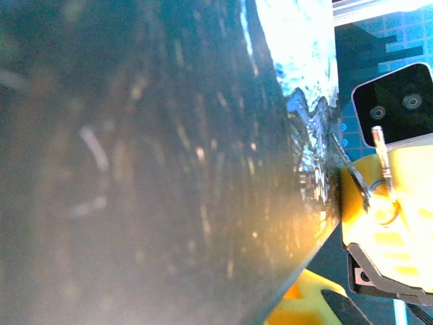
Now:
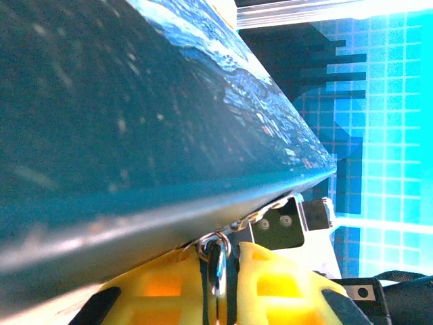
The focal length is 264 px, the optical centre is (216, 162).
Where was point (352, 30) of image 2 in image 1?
[402, 24]
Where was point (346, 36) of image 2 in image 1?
[396, 30]
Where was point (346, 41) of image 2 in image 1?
[396, 36]
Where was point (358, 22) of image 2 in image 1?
[407, 14]
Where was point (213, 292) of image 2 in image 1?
moved
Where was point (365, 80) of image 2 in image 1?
hidden
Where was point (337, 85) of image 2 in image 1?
hidden
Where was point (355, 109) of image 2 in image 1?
hidden
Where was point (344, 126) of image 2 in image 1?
hidden
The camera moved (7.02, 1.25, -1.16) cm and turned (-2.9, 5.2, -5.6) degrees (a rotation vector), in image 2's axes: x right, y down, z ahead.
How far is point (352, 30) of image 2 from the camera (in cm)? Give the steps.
Same point in image 1: (402, 24)
Lens distortion: small
Corrected for the turn = (402, 24) rotated by (2.9, -5.2, 5.6) degrees = (385, 33)
Parallax in x = 385 - 352 = 33 px
Pixels from centre = 385 - 216 = 169 px
Depth = (focal length * move right - pixels from centre * move ahead) / parallax = (264 * 7.02 - 169 * (-1.16)) / 33 = (1853.28 - (-196.04)) / 33 = 2049.32 / 33 = 62.1 cm
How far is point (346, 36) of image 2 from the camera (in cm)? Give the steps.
Same point in image 1: (396, 30)
Lens distortion: small
Corrected for the turn = (396, 30) rotated by (2.9, -5.2, 5.6) degrees = (379, 38)
Parallax in x = 379 - 346 = 33 px
Pixels from centre = 379 - 216 = 163 px
Depth = (focal length * move right - pixels from centre * move ahead) / parallax = (264 * 7.02 - 163 * (-1.16)) / 33 = (1853.28 - (-189.08)) / 33 = 2042.36 / 33 = 61.9 cm
